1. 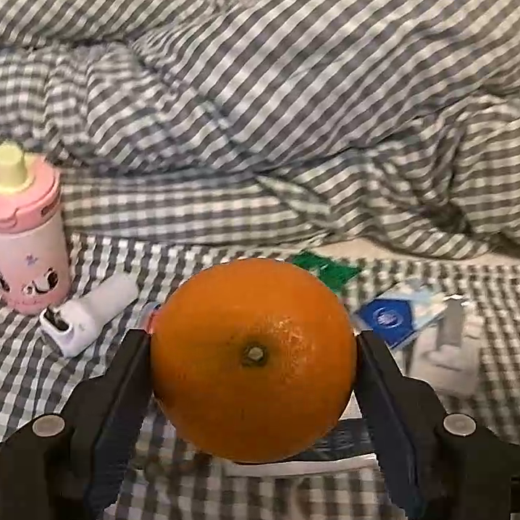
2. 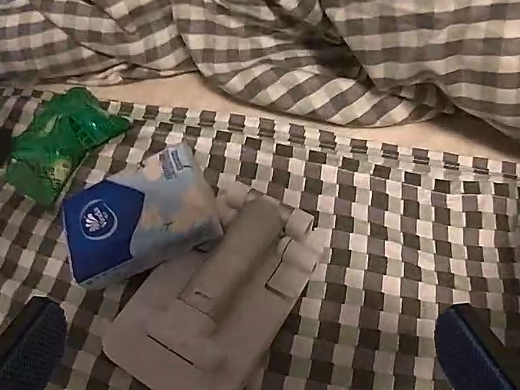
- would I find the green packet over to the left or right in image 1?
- Right
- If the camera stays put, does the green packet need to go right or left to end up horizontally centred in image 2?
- Right
